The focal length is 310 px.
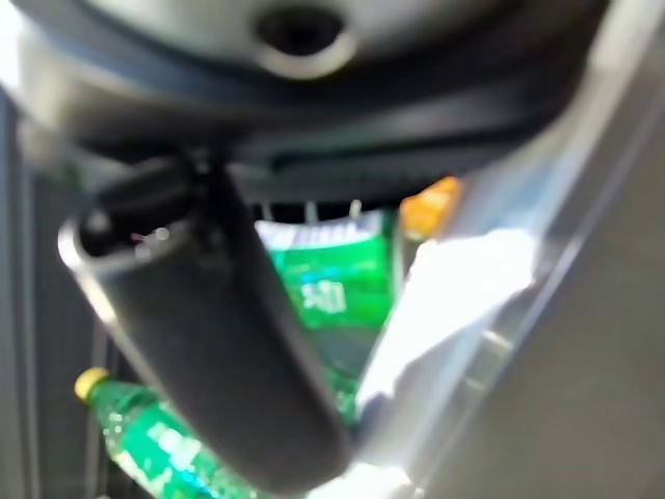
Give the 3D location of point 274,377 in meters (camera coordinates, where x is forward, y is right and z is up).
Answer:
(0.065, -0.012, -0.024)

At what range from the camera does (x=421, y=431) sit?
4.27 inches

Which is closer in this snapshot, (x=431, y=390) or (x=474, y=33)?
(x=474, y=33)

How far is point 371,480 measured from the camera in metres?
0.113

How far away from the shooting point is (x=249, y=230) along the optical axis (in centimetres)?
6.1

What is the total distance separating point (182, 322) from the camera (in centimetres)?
5.4

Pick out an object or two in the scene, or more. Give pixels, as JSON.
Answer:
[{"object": "green can", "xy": [335, 286]}]

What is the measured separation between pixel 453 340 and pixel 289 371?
56 millimetres

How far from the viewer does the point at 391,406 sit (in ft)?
0.311

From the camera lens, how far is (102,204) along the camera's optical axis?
5.3 centimetres

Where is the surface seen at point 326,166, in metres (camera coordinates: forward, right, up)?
(0.062, -0.001, 0.019)

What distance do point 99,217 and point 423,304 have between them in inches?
3.43

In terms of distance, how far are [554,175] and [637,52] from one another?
0.037 m

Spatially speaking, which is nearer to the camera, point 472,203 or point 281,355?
point 281,355

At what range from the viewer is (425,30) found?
0.044m

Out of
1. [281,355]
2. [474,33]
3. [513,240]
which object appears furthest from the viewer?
[513,240]

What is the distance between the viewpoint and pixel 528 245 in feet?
0.308

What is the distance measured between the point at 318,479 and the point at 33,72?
0.311 feet
